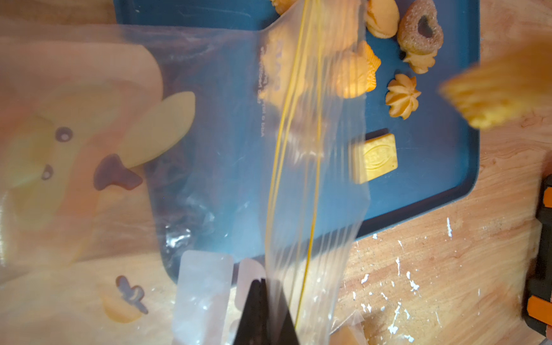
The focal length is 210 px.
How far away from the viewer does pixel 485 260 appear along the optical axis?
34.8 cm

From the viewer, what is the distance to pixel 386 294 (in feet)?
0.84

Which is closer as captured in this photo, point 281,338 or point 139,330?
point 281,338

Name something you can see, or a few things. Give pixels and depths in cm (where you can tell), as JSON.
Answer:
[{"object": "blurred cookie", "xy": [506, 87]}, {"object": "blue tray", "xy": [423, 169], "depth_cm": 25.8}, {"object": "clear resealable bag", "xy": [307, 150]}]

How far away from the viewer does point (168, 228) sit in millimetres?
148

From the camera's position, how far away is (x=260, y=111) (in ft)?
0.54

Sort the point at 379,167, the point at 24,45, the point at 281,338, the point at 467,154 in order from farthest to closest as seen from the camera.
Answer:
the point at 467,154 → the point at 379,167 → the point at 24,45 → the point at 281,338

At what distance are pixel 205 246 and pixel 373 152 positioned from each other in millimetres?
171

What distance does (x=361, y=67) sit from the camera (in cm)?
19.1

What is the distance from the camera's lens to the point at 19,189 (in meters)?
0.12

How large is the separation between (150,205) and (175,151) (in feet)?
0.13

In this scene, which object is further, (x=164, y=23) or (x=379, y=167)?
(x=379, y=167)

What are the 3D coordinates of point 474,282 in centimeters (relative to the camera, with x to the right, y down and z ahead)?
(29.9, 15.6, 33.8)

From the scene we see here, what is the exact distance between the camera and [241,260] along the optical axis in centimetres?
17.1

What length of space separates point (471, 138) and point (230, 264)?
341 mm

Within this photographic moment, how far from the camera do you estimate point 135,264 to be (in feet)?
0.47

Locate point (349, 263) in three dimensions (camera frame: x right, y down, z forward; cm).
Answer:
(7.5, 8.7, 22.6)

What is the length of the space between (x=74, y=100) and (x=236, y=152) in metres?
0.10
